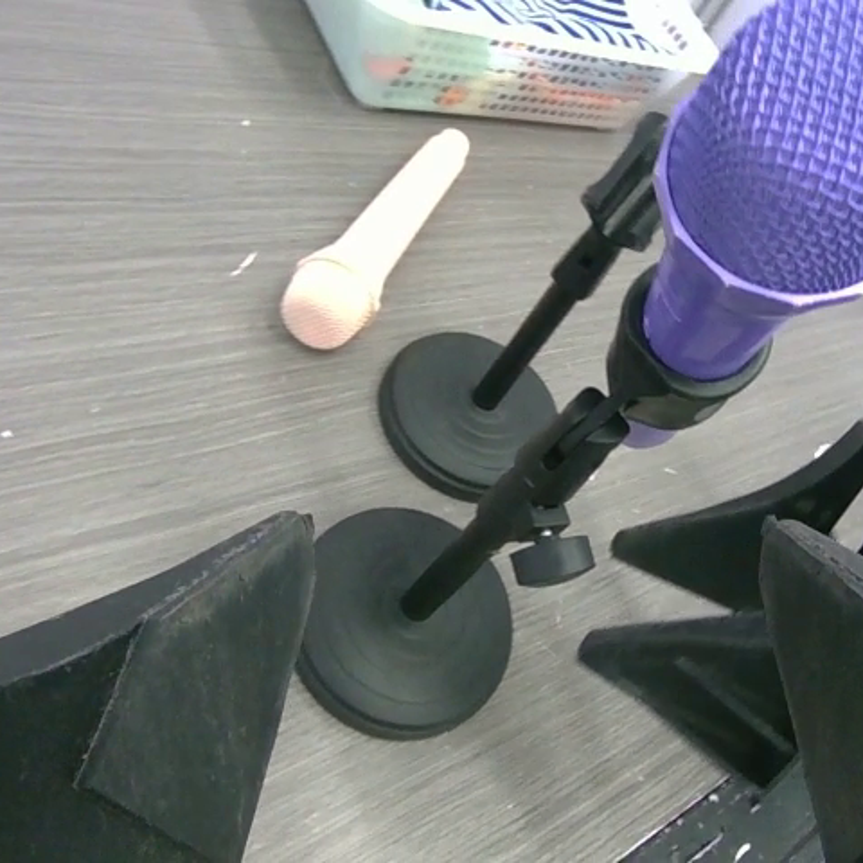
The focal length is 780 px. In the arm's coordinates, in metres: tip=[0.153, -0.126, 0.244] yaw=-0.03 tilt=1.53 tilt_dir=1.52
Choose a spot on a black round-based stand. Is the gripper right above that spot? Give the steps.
Black round-based stand: at (403, 675)
Going straight down, the gripper lands at: (269, 789)
Error right in the picture ≈ 0.046 m
Error up in the picture ≈ 0.049 m
Picture right, in the arm's axes = (cos(yaw), sin(yaw)) = (cos(-0.03), sin(-0.03)) = (1.000, -0.030)
Picture up, in the arm's axes = (-sin(yaw), cos(yaw)) = (0.030, 1.000)
Move = error right × picture right + error up × picture up = 0.046 × (1.000, -0.030) + 0.049 × (0.030, 1.000) = (0.047, 0.048) m
Goal = tip + move = (0.153, -0.126) + (0.047, 0.048) = (0.200, -0.078) m
Length of the move = √(0.047² + 0.048²) = 0.067 m
Lined up (within 0.02 m)? 0.067 ≥ 0.02, so no
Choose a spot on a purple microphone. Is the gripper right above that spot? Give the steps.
Purple microphone: at (815, 130)
Going straight down, the gripper lands at: (269, 789)
Error right in the picture ≈ 0.012 m
Error up in the picture ≈ 0.038 m
Picture right, in the arm's axes = (cos(yaw), sin(yaw)) = (cos(-0.03), sin(-0.03)) = (1.000, -0.030)
Picture up, in the arm's axes = (-sin(yaw), cos(yaw)) = (0.030, 1.000)
Move = error right × picture right + error up × picture up = 0.012 × (1.000, -0.030) + 0.038 × (0.030, 1.000) = (0.013, 0.038) m
Goal = tip + move = (0.153, -0.126) + (0.013, 0.038) = (0.166, -0.088) m
Length of the move = √(0.013² + 0.038²) = 0.040 m
Lined up (within 0.02 m)? 0.040 ≥ 0.02, so no
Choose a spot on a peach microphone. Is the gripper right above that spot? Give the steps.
Peach microphone: at (328, 306)
Going straight down, the gripper lands at: (269, 789)
Error right in the picture ≈ -0.027 m (as if seen from straight overhead; perspective puts the point's pixel right of the landing spot)
Error up in the picture ≈ 0.228 m
Picture right, in the arm's axes = (cos(yaw), sin(yaw)) = (cos(-0.03), sin(-0.03)) = (1.000, -0.030)
Picture up, in the arm's axes = (-sin(yaw), cos(yaw)) = (0.030, 1.000)
Move = error right × picture right + error up × picture up = -0.027 × (1.000, -0.030) + 0.228 × (0.030, 1.000) = (-0.020, 0.229) m
Goal = tip + move = (0.153, -0.126) + (-0.020, 0.229) = (0.133, 0.103) m
Length of the move = √((-0.020)² + 0.229²) = 0.230 m
Lined up (within 0.02 m)? 0.230 ≥ 0.02, so no
